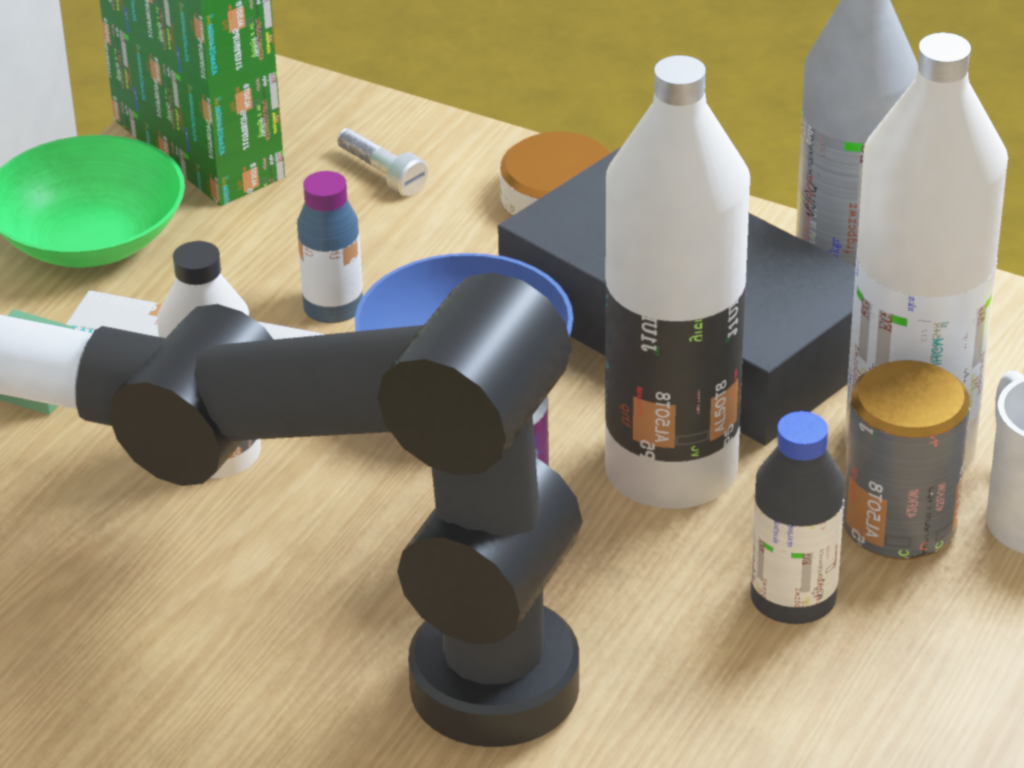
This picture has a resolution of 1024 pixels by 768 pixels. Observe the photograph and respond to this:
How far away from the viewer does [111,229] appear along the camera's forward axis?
2192 mm

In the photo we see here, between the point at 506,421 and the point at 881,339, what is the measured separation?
367 mm

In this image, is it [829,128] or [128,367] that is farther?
[829,128]

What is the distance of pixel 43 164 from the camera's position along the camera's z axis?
7.260ft

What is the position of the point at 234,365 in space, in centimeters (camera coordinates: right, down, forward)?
(-16.6, -1.1, 178.9)

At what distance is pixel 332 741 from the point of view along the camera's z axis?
5.880 ft

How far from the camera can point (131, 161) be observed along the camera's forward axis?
7.274 ft

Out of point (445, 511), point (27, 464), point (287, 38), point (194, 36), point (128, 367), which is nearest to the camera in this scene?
point (445, 511)

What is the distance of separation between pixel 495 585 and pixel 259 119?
61.0 cm

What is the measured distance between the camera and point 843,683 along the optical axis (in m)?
1.823

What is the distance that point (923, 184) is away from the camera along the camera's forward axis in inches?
71.52

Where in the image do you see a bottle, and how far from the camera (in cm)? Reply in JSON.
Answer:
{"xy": [797, 524], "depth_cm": 181.1}

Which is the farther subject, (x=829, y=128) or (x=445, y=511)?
(x=829, y=128)

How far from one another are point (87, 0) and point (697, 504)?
227.1cm

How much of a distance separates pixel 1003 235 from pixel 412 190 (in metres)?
1.517

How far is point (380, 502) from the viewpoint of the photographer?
195.9 centimetres

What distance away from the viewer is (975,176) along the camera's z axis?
5.967 feet

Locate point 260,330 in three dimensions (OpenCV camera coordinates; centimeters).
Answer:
(-15.6, -3.3, 185.6)
